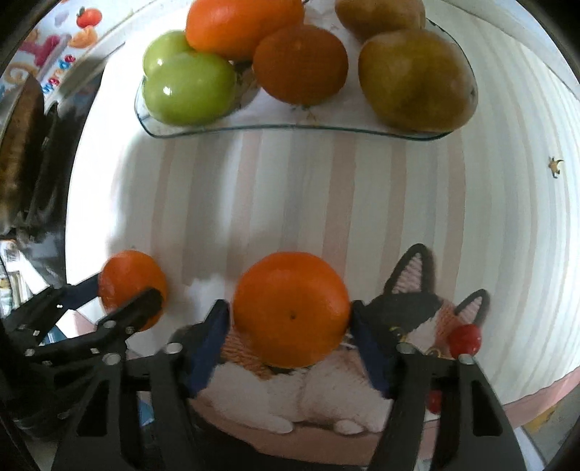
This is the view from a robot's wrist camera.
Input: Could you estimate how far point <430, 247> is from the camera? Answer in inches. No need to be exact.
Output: 5 inches
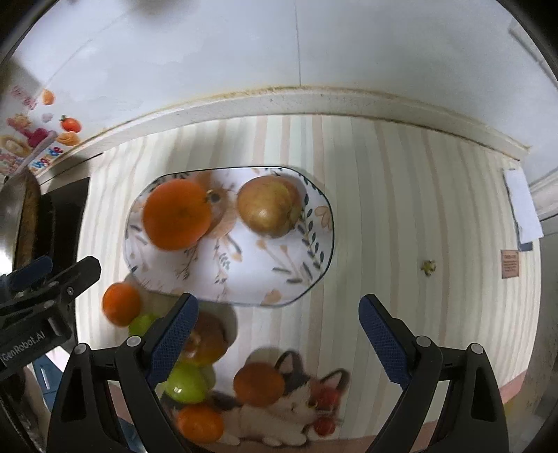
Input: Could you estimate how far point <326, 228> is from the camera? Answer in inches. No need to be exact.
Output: 9 inches
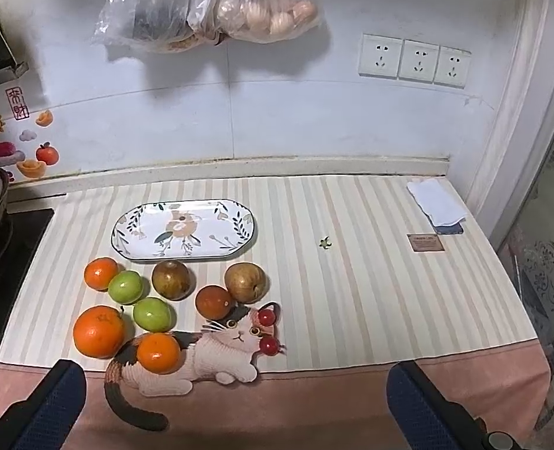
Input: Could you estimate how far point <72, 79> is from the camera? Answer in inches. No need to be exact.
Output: 24 inches
